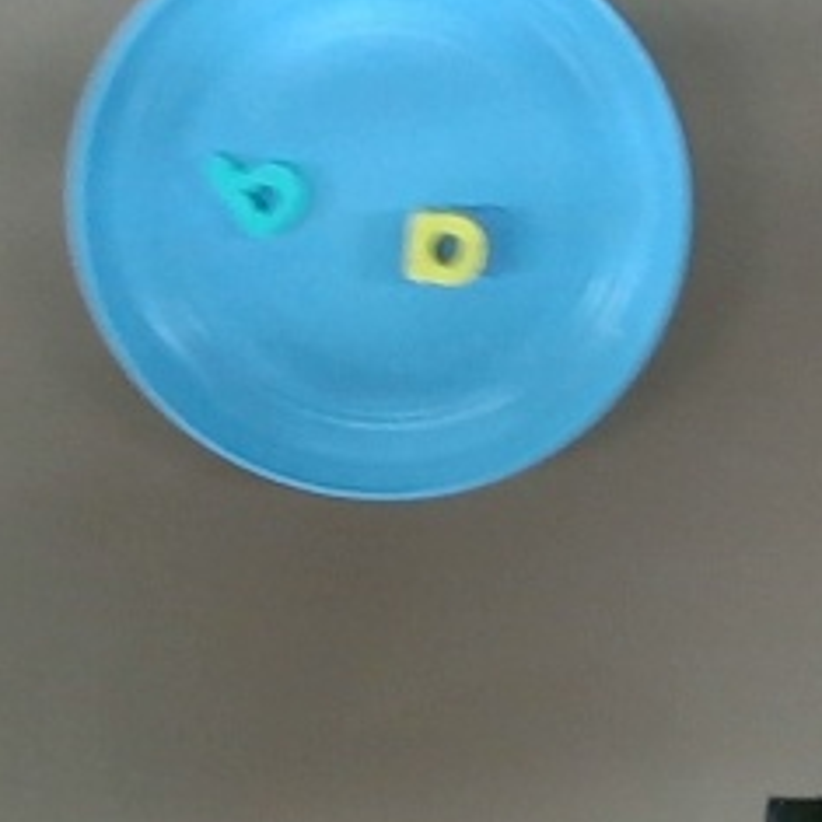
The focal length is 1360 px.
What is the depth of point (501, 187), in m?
0.454
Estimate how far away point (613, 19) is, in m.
0.415
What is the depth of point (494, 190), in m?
0.454
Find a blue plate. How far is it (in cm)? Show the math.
Position in the image: (379, 187)
Endpoints: (68, 202), (690, 202)
Span in the image = 690 − 68 = 622 px
True span ≈ 19.9 cm
Distance from the camera = focal length × true span ÷ span in the image = 1360 × 19.9 ÷ 622 = 43.5 cm
